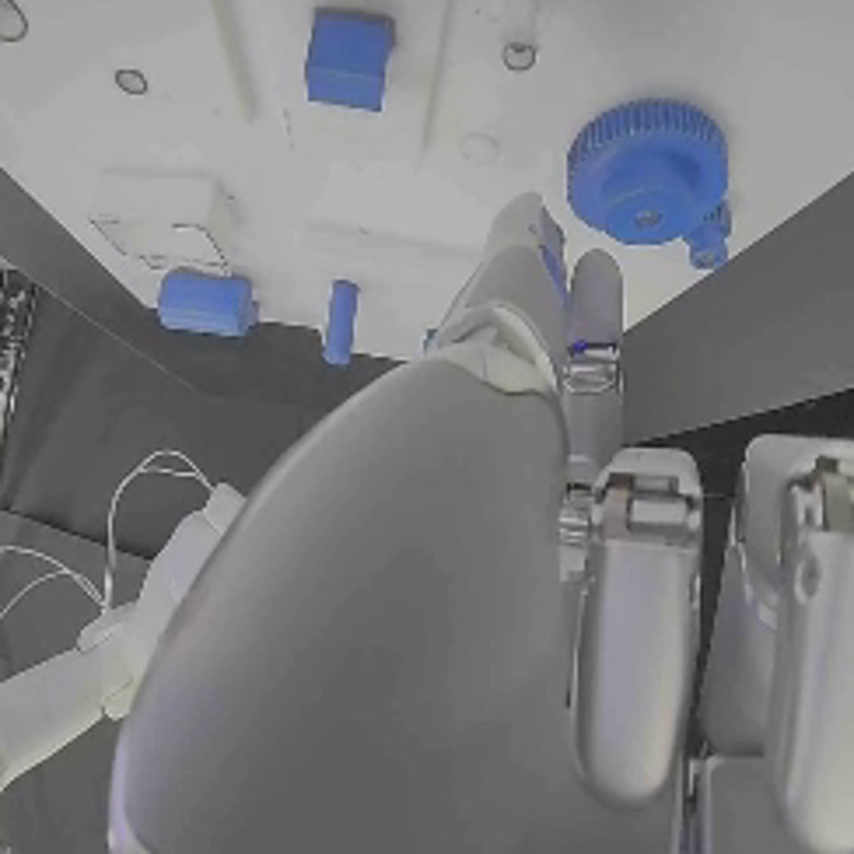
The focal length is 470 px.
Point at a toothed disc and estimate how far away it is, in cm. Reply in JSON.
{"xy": [645, 173], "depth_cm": 14.5}
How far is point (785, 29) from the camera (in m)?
0.098
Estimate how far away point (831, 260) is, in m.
0.185
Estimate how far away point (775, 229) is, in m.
0.177
